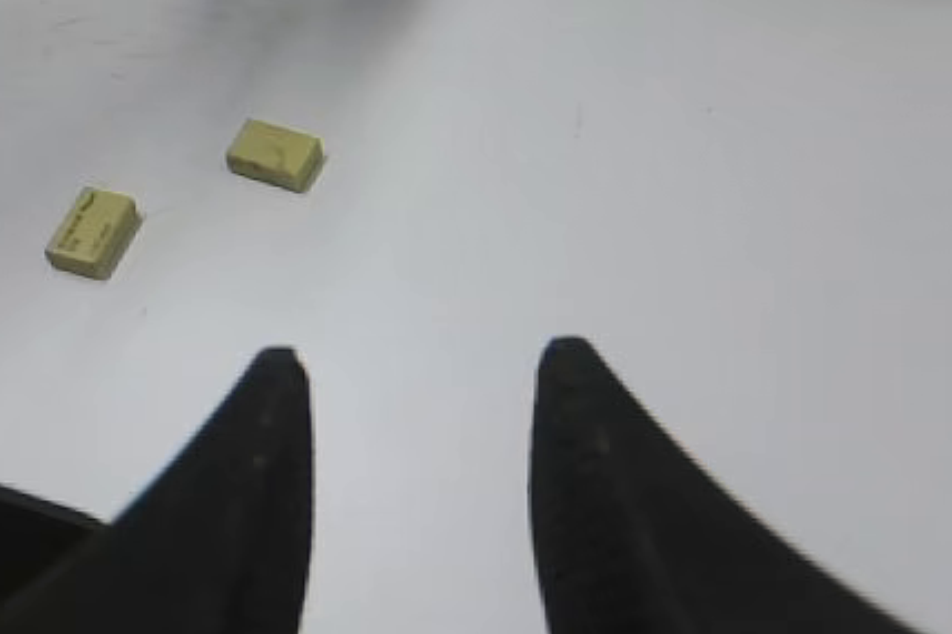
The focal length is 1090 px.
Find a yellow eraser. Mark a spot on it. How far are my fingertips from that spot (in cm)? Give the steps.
Where the fingertips would meet: pixel (425, 433), depth ≈ 12.1 cm
Yellow eraser: pixel (87, 245), depth ≈ 39.3 cm
Forward = object depth - fingertip depth = 39.3 - 12.1 = 27.2 cm
Right of the fingertips ≈ -12.4 cm
Down from the fingertips ≈ -1.1 cm
Distance = √(forward² + right² + down²) = √(27.2² + (-12.4)² + (-1.1)²) = 29.9 cm
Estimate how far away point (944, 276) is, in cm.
39.0
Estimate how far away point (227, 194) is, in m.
0.42
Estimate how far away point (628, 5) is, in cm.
48.3
